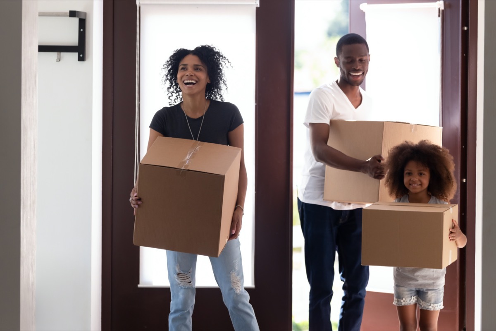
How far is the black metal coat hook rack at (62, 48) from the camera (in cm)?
549.3
